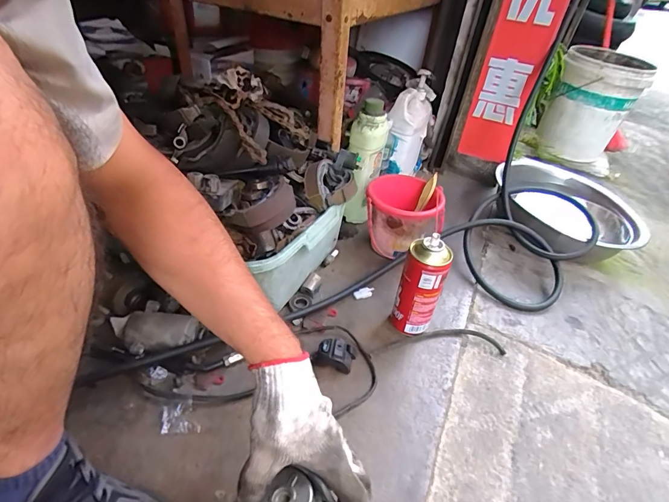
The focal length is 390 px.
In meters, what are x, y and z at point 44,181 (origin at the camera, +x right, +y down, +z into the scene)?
(-0.123, -0.029, 0.164)

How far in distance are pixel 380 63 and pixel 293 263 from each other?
1.009 meters

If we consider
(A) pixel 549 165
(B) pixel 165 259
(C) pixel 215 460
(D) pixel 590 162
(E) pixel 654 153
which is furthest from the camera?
(E) pixel 654 153

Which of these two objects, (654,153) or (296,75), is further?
(654,153)

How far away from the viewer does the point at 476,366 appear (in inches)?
25.09

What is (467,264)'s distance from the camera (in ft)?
2.677

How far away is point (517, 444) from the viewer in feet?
1.800

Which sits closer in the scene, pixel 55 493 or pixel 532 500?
pixel 55 493

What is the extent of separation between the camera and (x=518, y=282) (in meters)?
0.820

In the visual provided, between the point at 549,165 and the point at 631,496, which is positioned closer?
the point at 631,496

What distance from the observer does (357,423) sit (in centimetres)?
53.0

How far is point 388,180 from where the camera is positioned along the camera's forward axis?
820 mm

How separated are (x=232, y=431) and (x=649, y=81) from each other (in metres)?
1.854

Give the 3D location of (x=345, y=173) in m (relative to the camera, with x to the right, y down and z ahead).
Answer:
(0.019, -0.140, 0.700)

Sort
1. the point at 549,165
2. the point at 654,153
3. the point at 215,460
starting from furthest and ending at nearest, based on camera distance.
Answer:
1. the point at 654,153
2. the point at 549,165
3. the point at 215,460

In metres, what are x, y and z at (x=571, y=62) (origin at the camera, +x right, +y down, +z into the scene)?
(0.895, -0.713, 1.466)

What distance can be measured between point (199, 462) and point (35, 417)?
24.9 cm

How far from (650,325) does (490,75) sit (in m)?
0.678

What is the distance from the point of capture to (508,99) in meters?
1.004

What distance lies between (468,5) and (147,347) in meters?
1.089

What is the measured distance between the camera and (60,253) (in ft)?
0.618

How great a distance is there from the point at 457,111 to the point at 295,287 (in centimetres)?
73.0

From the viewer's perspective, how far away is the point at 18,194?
0.510ft
